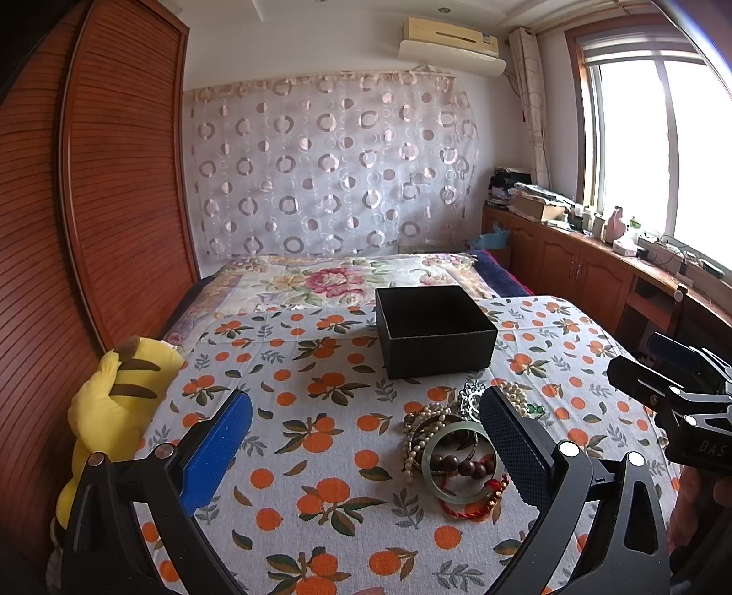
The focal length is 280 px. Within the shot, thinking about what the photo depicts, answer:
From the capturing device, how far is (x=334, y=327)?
416 mm

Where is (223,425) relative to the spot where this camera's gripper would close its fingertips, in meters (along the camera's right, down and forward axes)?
(-0.049, 0.004, -0.048)

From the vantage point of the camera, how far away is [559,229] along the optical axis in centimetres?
136.4

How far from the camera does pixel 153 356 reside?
1.460 feet

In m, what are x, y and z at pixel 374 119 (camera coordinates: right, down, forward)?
(0.062, -1.436, 1.749)

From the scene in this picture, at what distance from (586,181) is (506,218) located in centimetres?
73.1

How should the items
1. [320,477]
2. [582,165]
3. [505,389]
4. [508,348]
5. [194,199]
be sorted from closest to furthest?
[320,477], [505,389], [508,348], [582,165], [194,199]

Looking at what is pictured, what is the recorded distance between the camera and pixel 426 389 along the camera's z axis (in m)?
0.30

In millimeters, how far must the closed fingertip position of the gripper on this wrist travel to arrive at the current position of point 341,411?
159

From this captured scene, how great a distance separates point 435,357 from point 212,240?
2.25 meters

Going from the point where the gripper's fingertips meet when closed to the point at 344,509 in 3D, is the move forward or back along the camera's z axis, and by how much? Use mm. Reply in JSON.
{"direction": "forward", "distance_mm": 47}

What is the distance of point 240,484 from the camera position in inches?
7.47

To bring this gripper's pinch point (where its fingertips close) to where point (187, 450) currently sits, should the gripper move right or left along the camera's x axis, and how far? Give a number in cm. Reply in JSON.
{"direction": "left", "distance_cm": 5.2}

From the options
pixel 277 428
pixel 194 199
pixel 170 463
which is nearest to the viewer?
pixel 170 463

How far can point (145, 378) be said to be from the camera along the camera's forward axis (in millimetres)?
403

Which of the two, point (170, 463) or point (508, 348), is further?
point (508, 348)

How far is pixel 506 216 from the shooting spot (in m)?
1.87

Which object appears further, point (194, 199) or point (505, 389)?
point (194, 199)

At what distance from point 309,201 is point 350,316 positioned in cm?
181.5

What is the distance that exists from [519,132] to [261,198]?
7.400 ft

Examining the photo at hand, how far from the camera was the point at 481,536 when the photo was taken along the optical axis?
146 mm

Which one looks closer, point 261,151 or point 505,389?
point 505,389

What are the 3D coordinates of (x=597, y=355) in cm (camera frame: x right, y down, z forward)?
(35.4, 6.7, 31.8)

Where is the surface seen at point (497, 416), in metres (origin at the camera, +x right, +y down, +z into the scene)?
(0.049, 0.039, 0.092)

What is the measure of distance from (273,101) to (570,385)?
7.557ft

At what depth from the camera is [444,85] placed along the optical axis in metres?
1.63

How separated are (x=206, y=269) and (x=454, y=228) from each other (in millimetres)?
2115
